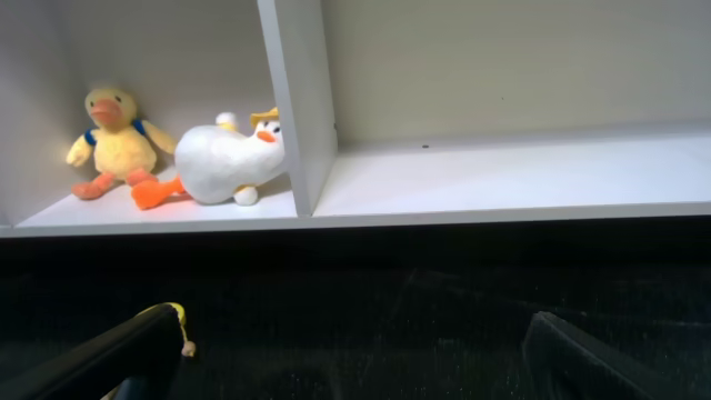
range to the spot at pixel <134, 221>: 13.7 inches
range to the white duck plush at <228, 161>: 13.4 inches
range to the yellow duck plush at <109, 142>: 16.2 inches
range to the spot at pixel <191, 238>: 19.0 inches
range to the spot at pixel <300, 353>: 12.0 inches
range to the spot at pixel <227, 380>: 11.4 inches
